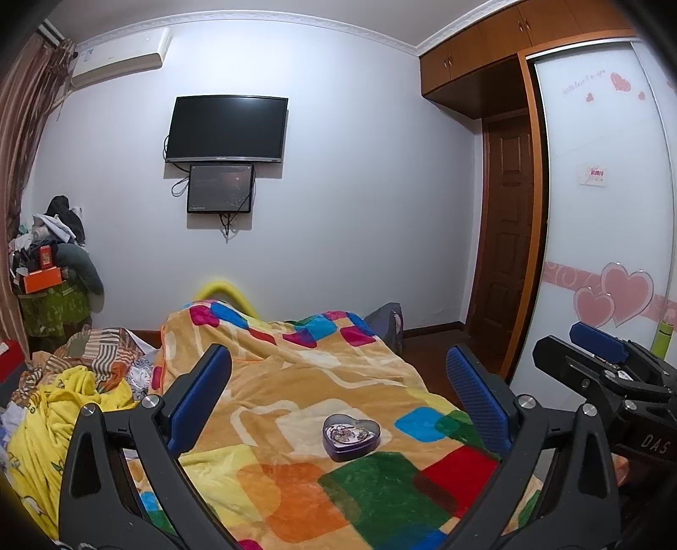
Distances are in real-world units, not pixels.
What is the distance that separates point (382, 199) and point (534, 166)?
1.071 m

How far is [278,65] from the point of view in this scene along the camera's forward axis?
1.308m

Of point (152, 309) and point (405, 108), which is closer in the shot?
point (152, 309)

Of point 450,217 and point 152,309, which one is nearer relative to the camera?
point 152,309

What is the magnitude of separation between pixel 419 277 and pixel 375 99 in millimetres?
1436

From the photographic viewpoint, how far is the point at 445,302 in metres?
2.206

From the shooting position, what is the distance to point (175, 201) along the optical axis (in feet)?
4.303

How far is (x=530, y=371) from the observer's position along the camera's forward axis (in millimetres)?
1002

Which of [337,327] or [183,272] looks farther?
[183,272]

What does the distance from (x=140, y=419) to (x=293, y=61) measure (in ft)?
6.515

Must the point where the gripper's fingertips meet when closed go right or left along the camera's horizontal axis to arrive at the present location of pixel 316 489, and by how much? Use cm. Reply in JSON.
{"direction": "left", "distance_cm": 3.1}

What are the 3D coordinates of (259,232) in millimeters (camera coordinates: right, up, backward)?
(-492, 253, -1542)

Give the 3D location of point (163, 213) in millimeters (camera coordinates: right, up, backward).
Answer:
(-1078, 362, -1298)

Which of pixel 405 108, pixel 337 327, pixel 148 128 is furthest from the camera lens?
pixel 405 108

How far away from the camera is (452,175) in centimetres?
195.0

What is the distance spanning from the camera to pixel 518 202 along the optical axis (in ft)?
5.351

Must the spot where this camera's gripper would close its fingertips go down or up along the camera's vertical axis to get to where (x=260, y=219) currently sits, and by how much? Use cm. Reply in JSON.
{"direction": "up", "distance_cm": 36.2}

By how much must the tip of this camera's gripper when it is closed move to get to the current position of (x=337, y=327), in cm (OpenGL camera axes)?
(-0.5, -17.3, -84.4)

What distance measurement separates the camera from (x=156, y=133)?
1155 mm

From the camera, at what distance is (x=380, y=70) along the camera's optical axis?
1.542 metres

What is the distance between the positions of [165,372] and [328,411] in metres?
0.483

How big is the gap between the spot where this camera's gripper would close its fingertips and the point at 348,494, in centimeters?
31.2

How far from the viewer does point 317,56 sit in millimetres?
1371

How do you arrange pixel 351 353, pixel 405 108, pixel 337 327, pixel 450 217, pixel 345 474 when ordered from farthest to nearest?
pixel 450 217 → pixel 405 108 → pixel 337 327 → pixel 351 353 → pixel 345 474

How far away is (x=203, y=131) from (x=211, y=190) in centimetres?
37.8

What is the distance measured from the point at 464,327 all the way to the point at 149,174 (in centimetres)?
282.6

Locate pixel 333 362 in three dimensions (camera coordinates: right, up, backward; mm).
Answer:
(-18, -290, -808)
